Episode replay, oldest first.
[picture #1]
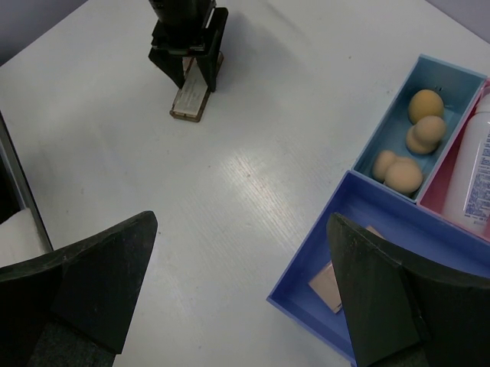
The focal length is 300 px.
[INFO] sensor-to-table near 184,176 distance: 46 cm
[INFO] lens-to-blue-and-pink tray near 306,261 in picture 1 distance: 38 cm
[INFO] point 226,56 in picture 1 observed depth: 51 cm
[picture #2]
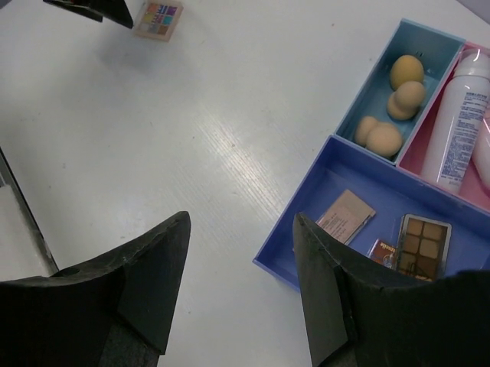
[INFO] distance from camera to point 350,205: 37 cm
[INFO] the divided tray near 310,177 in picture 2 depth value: 35 cm
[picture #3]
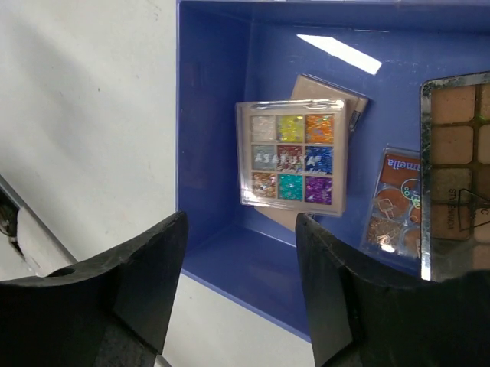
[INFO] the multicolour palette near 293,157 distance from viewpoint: 20 cm
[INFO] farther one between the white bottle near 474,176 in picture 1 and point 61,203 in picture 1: point 61,203 in picture 1
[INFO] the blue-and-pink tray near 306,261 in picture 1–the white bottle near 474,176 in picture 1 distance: 21 cm
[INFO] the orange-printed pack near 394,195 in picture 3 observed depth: 18 cm
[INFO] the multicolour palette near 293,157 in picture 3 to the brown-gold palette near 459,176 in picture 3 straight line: 9 cm
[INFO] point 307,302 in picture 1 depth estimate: 36 cm
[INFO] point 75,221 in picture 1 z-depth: 48 cm
